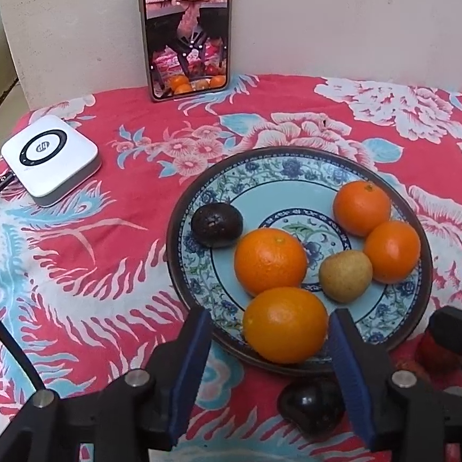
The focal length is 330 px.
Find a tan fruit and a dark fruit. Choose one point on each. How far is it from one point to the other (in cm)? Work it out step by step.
Tan fruit: pixel (345, 276), depth ~ 14.9 cm
Dark fruit: pixel (216, 225), depth ~ 16.5 cm
Offset across the image ~ 6.7 cm
Depth offset = 16.5 - 14.9 = 1.6 cm
Distance = sqrt(offset across the image**2 + depth offset**2) = sqrt(6.7**2 + 1.6**2) = 6.9 cm
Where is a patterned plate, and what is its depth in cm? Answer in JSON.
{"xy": [204, 188], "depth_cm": 19.4}
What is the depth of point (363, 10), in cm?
26.1
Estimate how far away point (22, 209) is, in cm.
18.3
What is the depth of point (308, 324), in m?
0.125
